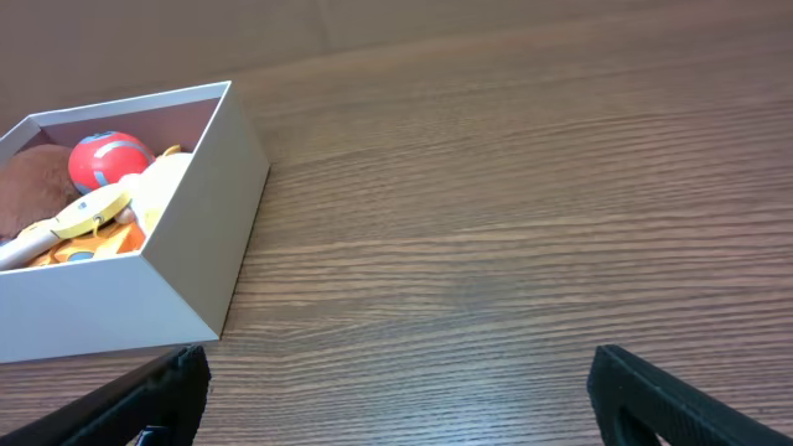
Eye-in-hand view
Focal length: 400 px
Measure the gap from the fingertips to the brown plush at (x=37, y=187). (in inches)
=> 13.2 inches
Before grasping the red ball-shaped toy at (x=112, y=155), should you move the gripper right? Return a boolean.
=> False
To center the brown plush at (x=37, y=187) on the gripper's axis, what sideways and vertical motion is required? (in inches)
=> 10.4 inches left / 1.1 inches down
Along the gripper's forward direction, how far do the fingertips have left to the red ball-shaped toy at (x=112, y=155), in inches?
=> 8.9 inches
